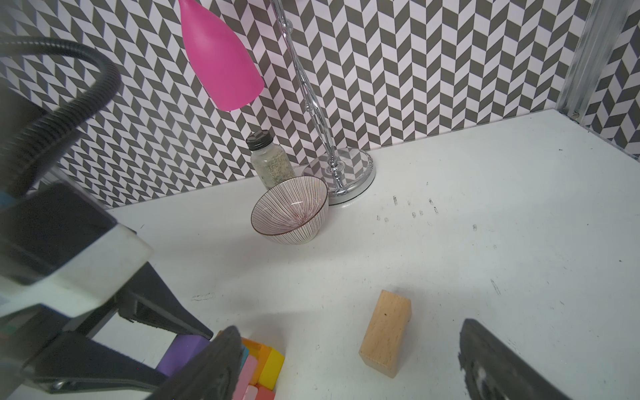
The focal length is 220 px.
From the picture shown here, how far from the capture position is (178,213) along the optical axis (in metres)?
0.487

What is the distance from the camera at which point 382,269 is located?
27.3 centimetres

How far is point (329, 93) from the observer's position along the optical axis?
440 millimetres

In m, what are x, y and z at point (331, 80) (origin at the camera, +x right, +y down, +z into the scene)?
(-0.023, -0.236, 0.427)

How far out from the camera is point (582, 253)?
0.229 meters

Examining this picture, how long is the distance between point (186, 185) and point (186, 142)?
0.122 metres

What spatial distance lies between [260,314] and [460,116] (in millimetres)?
499

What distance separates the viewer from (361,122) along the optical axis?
47.4 cm

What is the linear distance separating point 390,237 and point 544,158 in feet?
0.868

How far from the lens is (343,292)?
26.4 cm

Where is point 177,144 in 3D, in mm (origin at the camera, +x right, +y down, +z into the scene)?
(-377, -142, 502)

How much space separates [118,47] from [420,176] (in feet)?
1.857

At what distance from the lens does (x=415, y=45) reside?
1.286 ft

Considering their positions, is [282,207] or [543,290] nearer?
[543,290]

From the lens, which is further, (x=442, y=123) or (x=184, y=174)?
(x=184, y=174)

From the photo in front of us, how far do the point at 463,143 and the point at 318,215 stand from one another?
305 millimetres

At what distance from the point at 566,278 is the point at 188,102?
637 mm

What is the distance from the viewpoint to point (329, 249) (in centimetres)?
31.3

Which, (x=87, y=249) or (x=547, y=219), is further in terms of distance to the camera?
(x=547, y=219)

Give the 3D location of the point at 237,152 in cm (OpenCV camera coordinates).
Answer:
(-24.9, -12.8, 51.7)

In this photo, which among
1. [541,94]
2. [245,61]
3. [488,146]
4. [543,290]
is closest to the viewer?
[543,290]

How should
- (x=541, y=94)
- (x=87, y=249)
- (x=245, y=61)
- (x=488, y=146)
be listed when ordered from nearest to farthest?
(x=87, y=249) < (x=245, y=61) < (x=488, y=146) < (x=541, y=94)

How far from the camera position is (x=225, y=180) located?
561 mm
